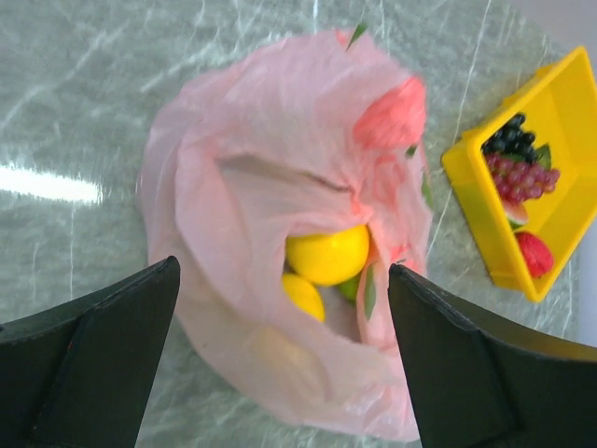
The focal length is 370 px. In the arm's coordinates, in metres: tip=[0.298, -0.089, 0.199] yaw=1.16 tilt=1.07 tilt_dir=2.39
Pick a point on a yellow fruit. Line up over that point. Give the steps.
Yellow fruit: pixel (328, 260)
Where the gripper would land: (218, 265)
Error right in the image ≈ 0.109 m
Error up in the image ≈ 0.004 m
Image right, in the arm's axes = (cos(yaw), sin(yaw)) = (cos(1.16), sin(1.16)) = (0.399, 0.917)
Image up, in the arm's axes = (-sin(yaw), cos(yaw)) = (-0.917, 0.399)
Move = error right · image right + error up · image up = 0.109 · (0.399, 0.917) + 0.004 · (-0.917, 0.399) = (0.040, 0.102) m
New position = tip + move = (0.298, -0.089) + (0.040, 0.102) = (0.338, 0.013) m
Distance to move = √(0.040² + 0.102²) = 0.110 m
Lined up already (within 0.02 m)? 0.110 ≥ 0.02, so no
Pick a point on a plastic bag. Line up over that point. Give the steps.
Plastic bag: pixel (295, 140)
Where the gripper would land: (218, 265)
Error right in the image ≈ 0.043 m
Error up in the image ≈ 0.080 m
Image right, in the arm's axes = (cos(yaw), sin(yaw)) = (cos(1.16), sin(1.16)) = (0.399, 0.917)
Image up, in the arm's axes = (-sin(yaw), cos(yaw)) = (-0.917, 0.399)
Move = error right · image right + error up · image up = 0.043 · (0.399, 0.917) + 0.080 · (-0.917, 0.399) = (-0.056, 0.071) m
New position = tip + move = (0.298, -0.089) + (-0.056, 0.071) = (0.242, -0.018) m
Distance to move = √((-0.056)² + 0.071²) = 0.090 m
Lined up already (within 0.02 m)? 0.090 ≥ 0.02, so no
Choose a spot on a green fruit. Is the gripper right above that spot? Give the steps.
Green fruit: pixel (349, 287)
Where the gripper would land: (218, 265)
Error right in the image ≈ 0.148 m
Error up in the image ≈ -0.020 m
Image right, in the arm's axes = (cos(yaw), sin(yaw)) = (cos(1.16), sin(1.16)) = (0.399, 0.917)
Image up, in the arm's axes = (-sin(yaw), cos(yaw)) = (-0.917, 0.399)
Move = error right · image right + error up · image up = 0.148 · (0.399, 0.917) + (-0.020) · (-0.917, 0.399) = (0.077, 0.128) m
New position = tip + move = (0.298, -0.089) + (0.077, 0.128) = (0.375, 0.039) m
Distance to move = √(0.077² + 0.128²) = 0.149 m
Lined up (within 0.02 m)? 0.149 ≥ 0.02, so no
